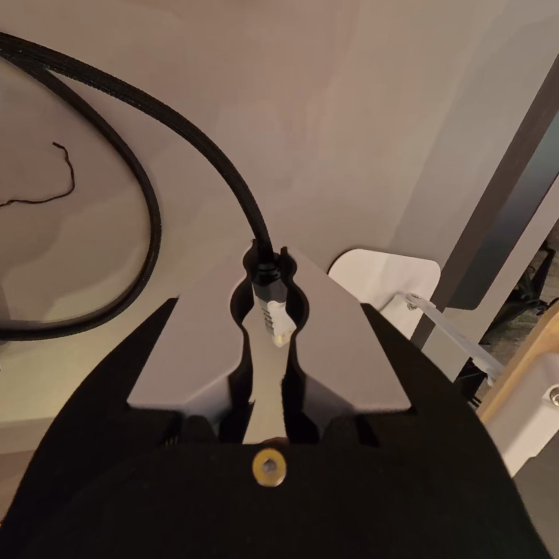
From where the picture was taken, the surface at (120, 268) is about 8.2 inches away.
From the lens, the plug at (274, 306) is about 5.8 inches away.
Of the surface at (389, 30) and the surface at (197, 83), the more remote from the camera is the surface at (389, 30).
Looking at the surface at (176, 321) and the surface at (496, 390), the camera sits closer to the surface at (176, 321).
